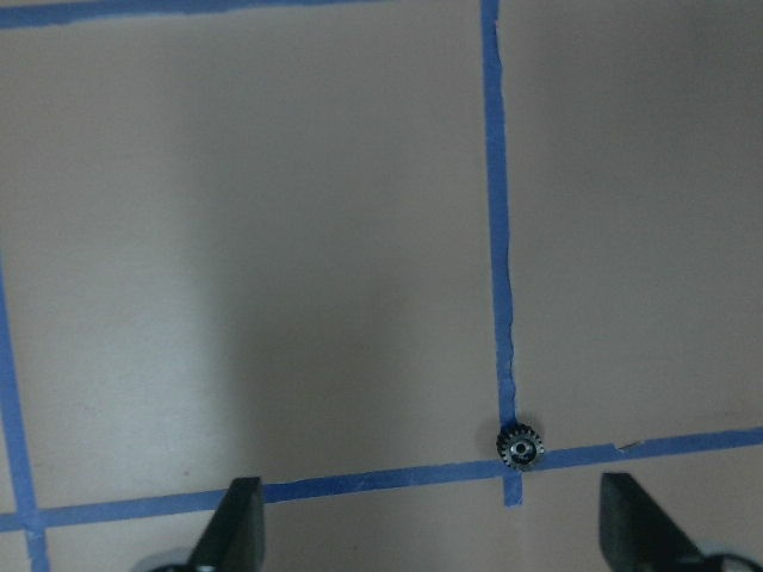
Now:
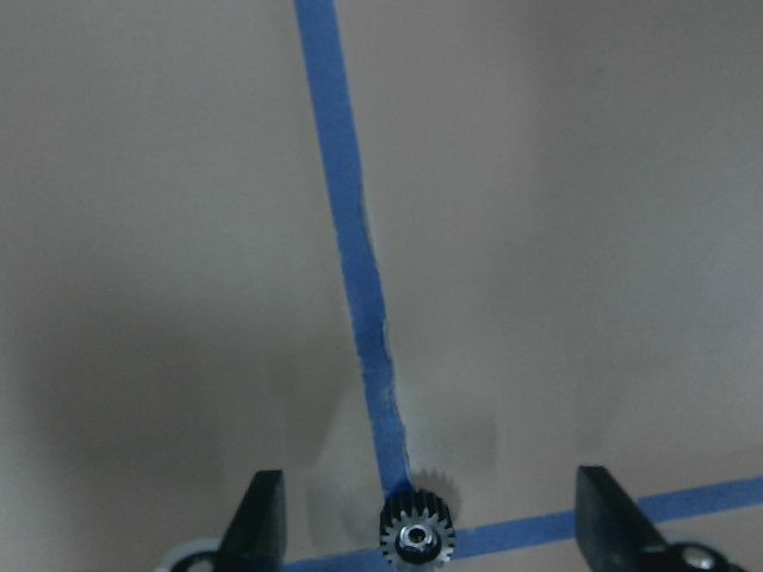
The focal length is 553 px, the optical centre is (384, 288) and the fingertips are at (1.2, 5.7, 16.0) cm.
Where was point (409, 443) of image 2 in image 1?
[517, 395]
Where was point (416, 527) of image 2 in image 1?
[521, 443]
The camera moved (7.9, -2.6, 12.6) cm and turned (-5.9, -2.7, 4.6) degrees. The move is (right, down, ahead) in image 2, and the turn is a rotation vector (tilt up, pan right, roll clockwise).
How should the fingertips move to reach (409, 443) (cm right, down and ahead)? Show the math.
In image 1: (517, 395)
Lens distortion: small
Without the rotation = (517, 395) rotated by (5.9, 2.7, -4.6) degrees = (549, 326)
Shift in x = 549 - 409 = 140 px
Pixels from centre = 549 - 384 = 165 px
Depth = (focal length * move right - pixels from centre * move ahead) / shift = (553 * 7.9 - 165 * 12.6) / 140 = (4368.7 - 2079) / 140 = 2289.7 / 140 = 16.4 cm
Right of the camera = (x - centre x) * depth / focal length = (409 - 384) * 16.4 / 553 = 0.7 cm
Down from the camera = (y - centre y) * depth / focal length = (443 - 288) * 16.4 / 553 = 4.6 cm
Offset = (right, down, depth) - fingertips = (0.7, 4.6, 16.4) - (1.2, 5.7, 16.0) = (-0.5, -1.1, 0.4) cm
If I closed now, would that point be between the fingertips? maybe
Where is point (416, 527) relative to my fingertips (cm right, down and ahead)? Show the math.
In image 1: (521, 443)
Lens distortion: small
Without the rotation = (521, 443) rotated by (5.9, 2.7, -4.6) degrees = (555, 372)
Shift in y = 372 - 527 = -155 px
Pixels from centre = 372 - 288 = 84 px
Depth = (focal length * move down - pixels from centre * move ahead) / shift = (553 * (-2.6) - 84 * 12.6) / (-155) = (-1437.8 - 1058.4) / (-155) = -2496.2 / (-155) = 16.1 cm
Right of the camera = (x - centre x) * depth / focal length = (416 - 384) * 16.1 / 553 = 0.9 cm
Down from the camera = (y - centre y) * depth / focal length = (527 - 288) * 16.1 / 553 = 7.0 cm
Offset = (right, down, depth) - fingertips = (0.9, 7.0, 16.1) - (1.2, 5.7, 16.0) = (-0.3, 1.3, 0.1) cm
If I closed now, would that point be between the fingertips? maybe
